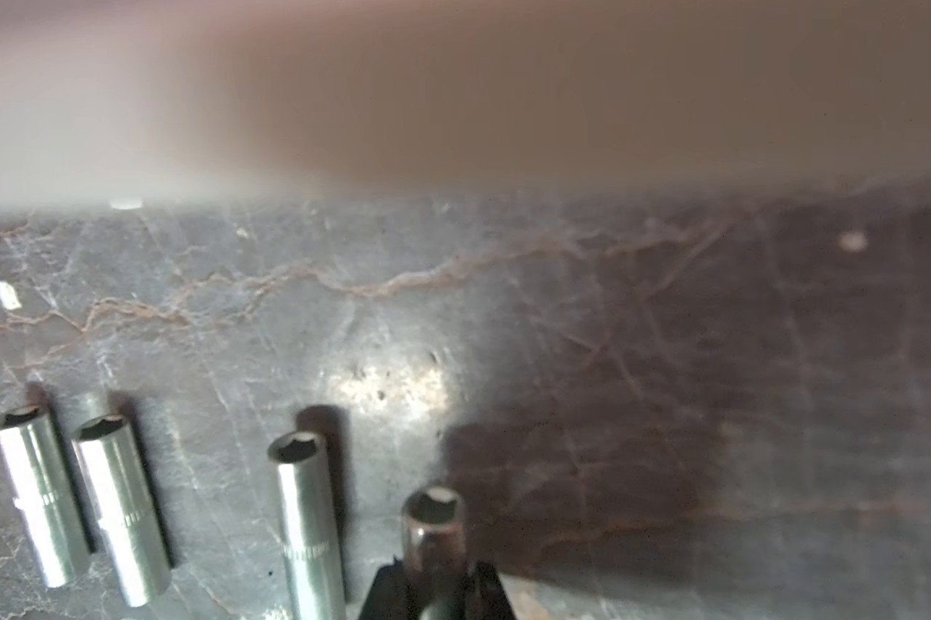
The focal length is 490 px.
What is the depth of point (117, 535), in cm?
12.0
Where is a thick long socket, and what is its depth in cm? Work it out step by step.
Pixel: (106, 445)
Edges: (97, 417), (149, 601)
Apparent size = sqrt((149 - 97)^2 + (601 - 417)^2) = 191 px
Physical size ≈ 4.8 cm
Depth = focal length * physical size / apparent size = 490 * 4.8 / 191 = 12.3 cm
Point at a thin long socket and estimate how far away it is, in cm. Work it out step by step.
Pixel: (299, 460)
Edges: (283, 544), (338, 536)
Apparent size = sqrt((338 - 283)^2 + (544 - 536)^2) = 56 px
Physical size ≈ 1.1 cm
Depth = focal length * physical size / apparent size = 490 * 1.1 / 56 = 9.6 cm
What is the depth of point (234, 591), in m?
0.131
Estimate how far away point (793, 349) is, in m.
0.075
